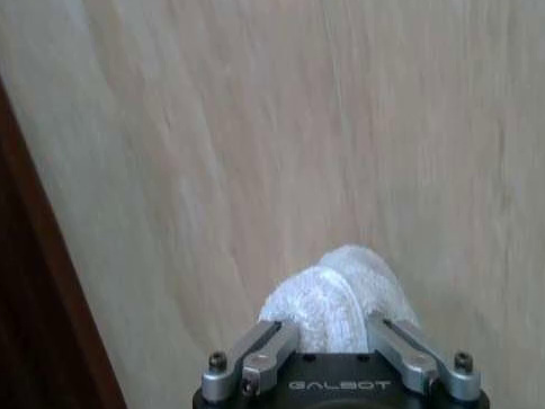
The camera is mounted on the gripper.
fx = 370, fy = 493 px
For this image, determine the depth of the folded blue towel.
No folded blue towel in view
Locate the towel with one point.
<333, 293>
The spot at pixel <345, 3> is how far from the camera?
9.5 in
For this image, determine the depth of the spot at pixel <323, 21>.
9.6 in
